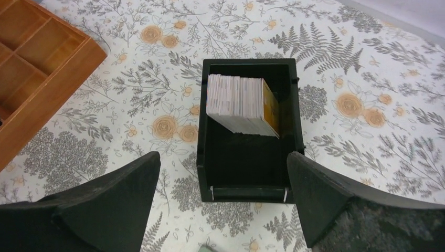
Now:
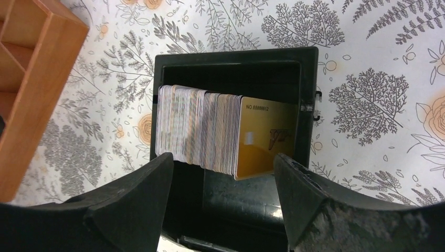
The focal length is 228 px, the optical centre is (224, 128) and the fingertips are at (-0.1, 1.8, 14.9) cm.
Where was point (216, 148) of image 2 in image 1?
[249, 106]
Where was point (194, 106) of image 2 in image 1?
[233, 84]
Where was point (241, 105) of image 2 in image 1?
[262, 83]
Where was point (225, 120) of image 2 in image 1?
[254, 91]
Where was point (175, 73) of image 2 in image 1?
[216, 68]
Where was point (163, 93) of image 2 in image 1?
[211, 77]
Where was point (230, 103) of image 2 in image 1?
[255, 82]
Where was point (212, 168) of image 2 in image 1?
[247, 116]
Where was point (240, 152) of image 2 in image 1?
[264, 107]
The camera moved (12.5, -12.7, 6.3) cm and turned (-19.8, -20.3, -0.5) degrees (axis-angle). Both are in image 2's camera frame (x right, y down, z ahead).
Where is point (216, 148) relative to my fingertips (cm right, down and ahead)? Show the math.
In image 1: (249, 106)
Lens distortion: small
Corrected for the turn = (249, 106) rotated by (19.8, 20.3, 0.5) degrees = (348, 12)
Shift in y = 12 − 148 = -136 px
Pixels from centre = 12 − 128 = -116 px
Depth = (focal length × move down − pixels from centre × move ahead) ÷ shift = (228 × (-12.7) − (-116) × 6.3) ÷ (-136) = (-2895.6 − (-730.8)) ÷ (-136) = -2164.8 ÷ (-136) = 15.9 cm
Right of the camera = (x − centre x) × depth ÷ focal length = (216 − 224) × 15.9 ÷ 228 = -0.6 cm
Down from the camera = (y − centre y) × depth ÷ focal length = (148 − 128) × 15.9 ÷ 228 = 1.4 cm
Offset = (right, down, depth) − fingertips = (-0.6, 1.4, 15.9) − (-0.1, 1.8, 14.9) = (-0.5, -0.4, 1.0) cm
Is that point where the fingertips would close? maybe
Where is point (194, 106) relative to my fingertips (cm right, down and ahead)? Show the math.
In image 1: (233, 84)
Lens distortion: small
Corrected for the turn = (233, 84) rotated by (19.8, 20.3, 0.5) degrees = (329, -17)
Shift in x = 329 − 194 = 135 px
Pixels from centre = 329 − 224 = 105 px
Depth = (focal length × move right − pixels from centre × move ahead) ÷ shift = (228 × 12.5 − 105 × 6.3) ÷ 135 = (2850 − 661.5) ÷ 135 = 2188.5 ÷ 135 = 16.2 cm
Right of the camera = (x − centre x) × depth ÷ focal length = (194 − 224) × 16.2 ÷ 228 = -2.1 cm
Down from the camera = (y − centre y) × depth ÷ focal length = (106 − 128) × 16.2 ÷ 228 = -1.6 cm
Offset = (right, down, depth) − fingertips = (-2.1, -1.6, 16.2) − (-0.1, 1.8, 14.9) = (-2.0, -3.4, 1.3) cm
Is that point where the fingertips would close? no
